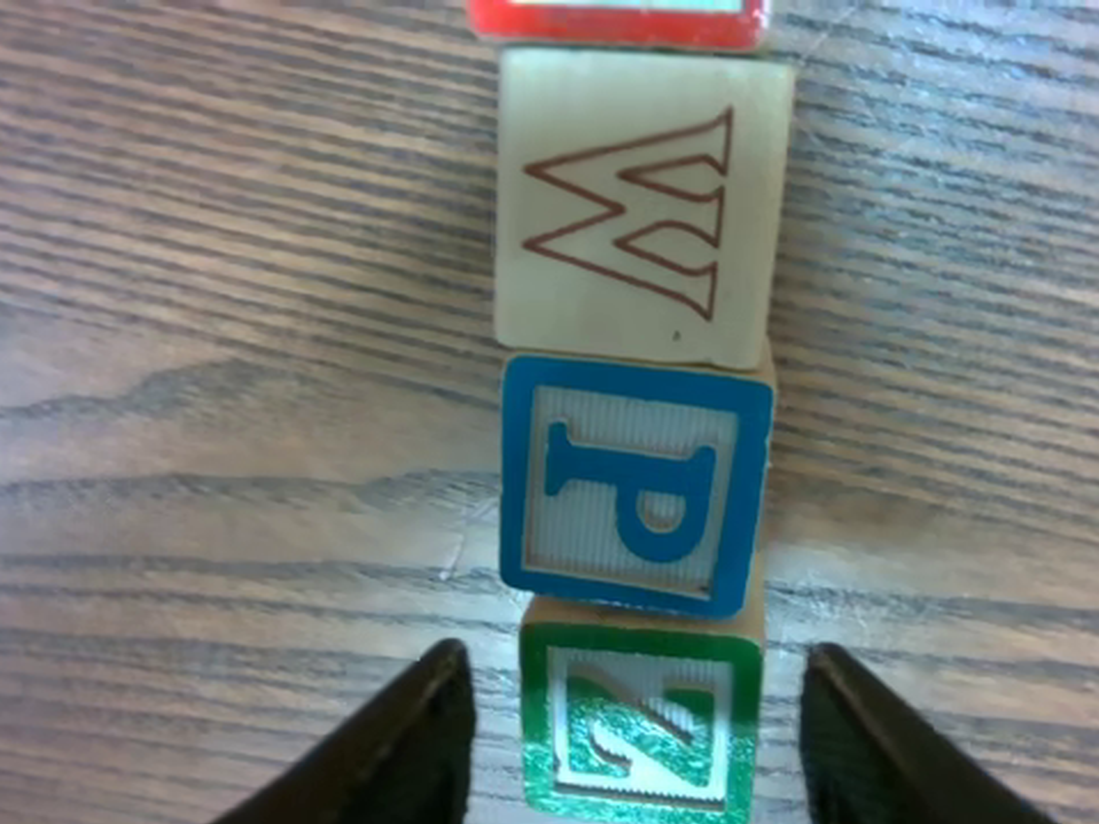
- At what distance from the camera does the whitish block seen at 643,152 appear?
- Somewhere near 7.4 centimeters.
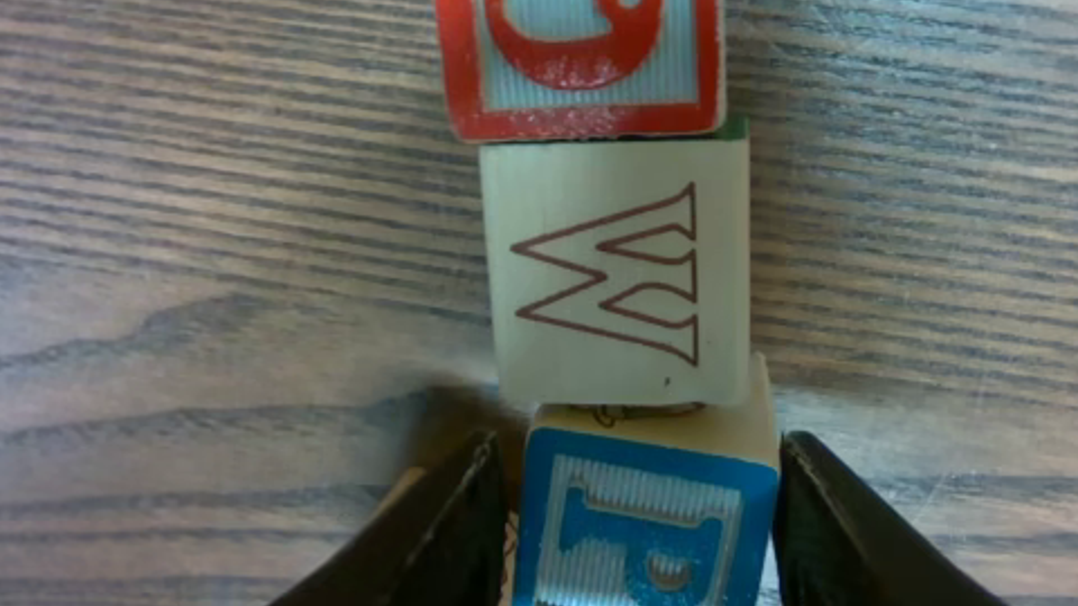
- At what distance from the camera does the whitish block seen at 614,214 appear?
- Somewhere near 7.9 centimeters.
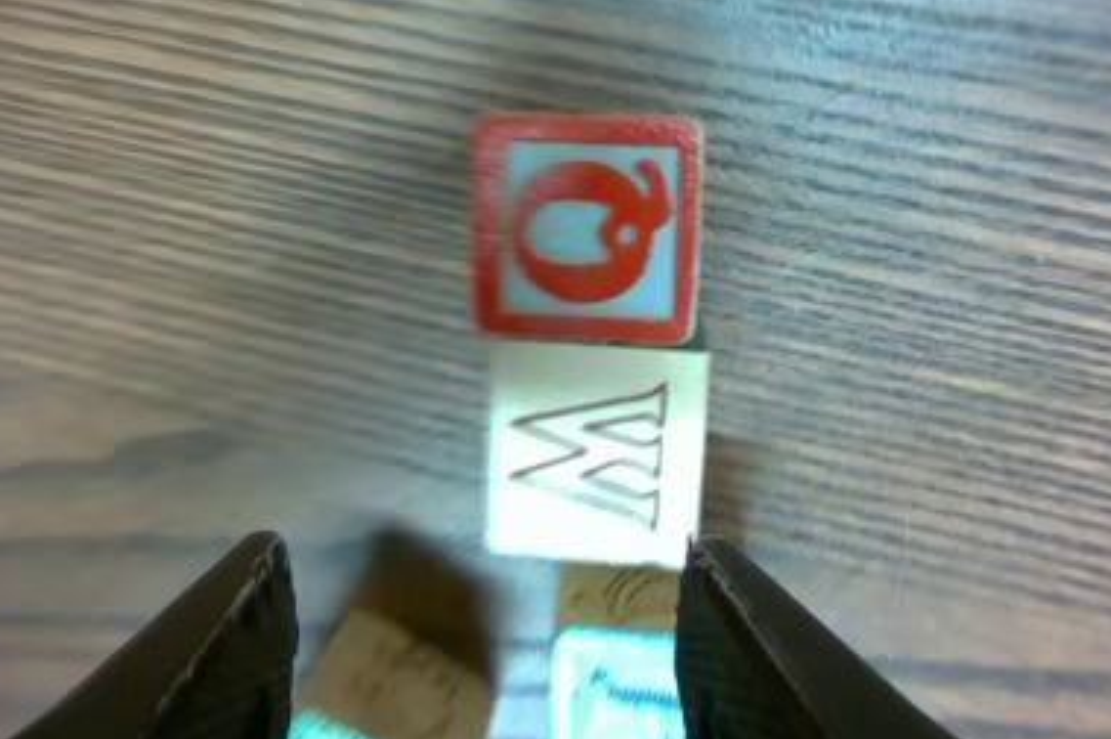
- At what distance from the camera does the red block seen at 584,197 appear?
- Somewhere near 12.4 centimeters.
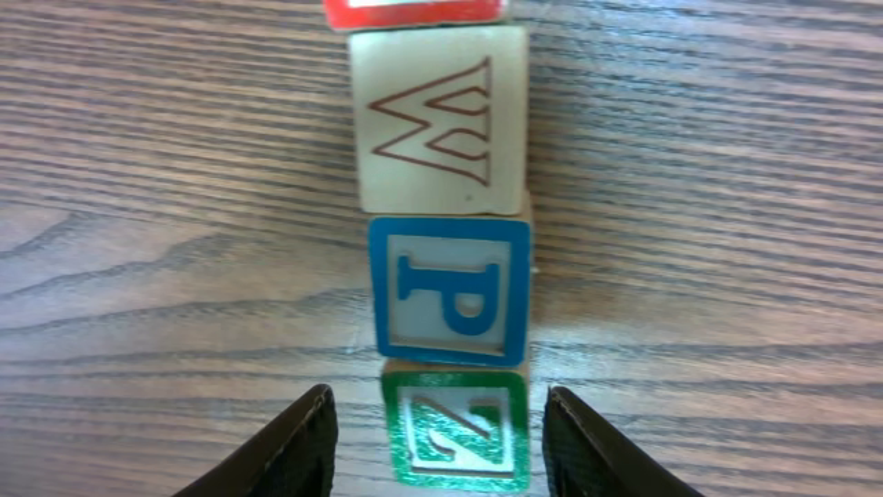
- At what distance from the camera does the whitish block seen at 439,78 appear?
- Somewhere near 7.3 centimeters.
